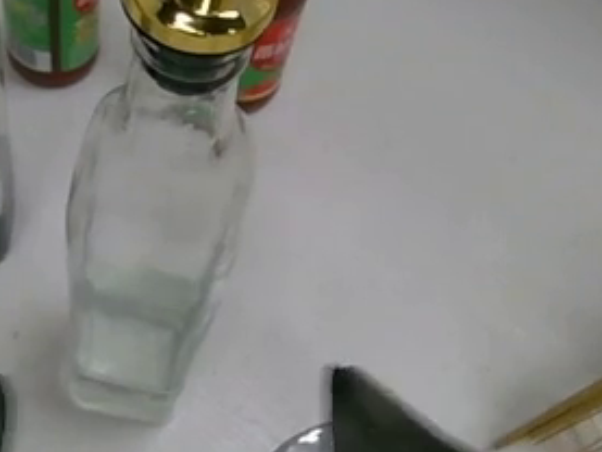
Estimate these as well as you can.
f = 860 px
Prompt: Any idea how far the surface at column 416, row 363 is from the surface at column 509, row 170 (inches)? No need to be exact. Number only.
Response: 6

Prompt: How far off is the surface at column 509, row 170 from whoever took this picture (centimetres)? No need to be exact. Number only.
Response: 53

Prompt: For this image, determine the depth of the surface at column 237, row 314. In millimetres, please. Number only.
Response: 441

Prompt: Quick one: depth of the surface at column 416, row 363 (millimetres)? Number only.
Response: 451

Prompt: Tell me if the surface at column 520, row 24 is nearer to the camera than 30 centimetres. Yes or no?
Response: no

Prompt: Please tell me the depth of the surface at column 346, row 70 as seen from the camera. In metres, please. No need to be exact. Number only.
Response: 0.54

